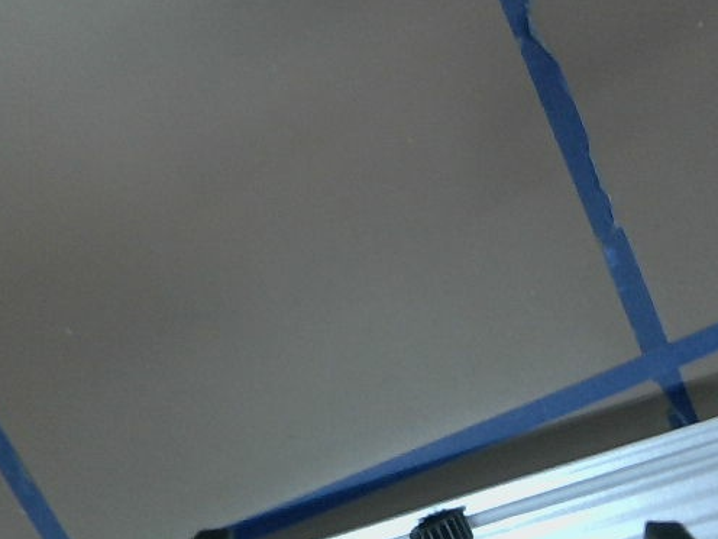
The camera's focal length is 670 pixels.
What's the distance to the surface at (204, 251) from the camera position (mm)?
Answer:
244 mm
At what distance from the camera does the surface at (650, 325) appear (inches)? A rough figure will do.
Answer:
9 in
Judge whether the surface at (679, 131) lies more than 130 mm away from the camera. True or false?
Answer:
true
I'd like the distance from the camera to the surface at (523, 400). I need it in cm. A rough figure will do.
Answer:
25 cm
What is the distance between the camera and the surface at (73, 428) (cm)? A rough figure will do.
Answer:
26 cm
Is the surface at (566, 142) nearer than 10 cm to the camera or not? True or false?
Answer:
false
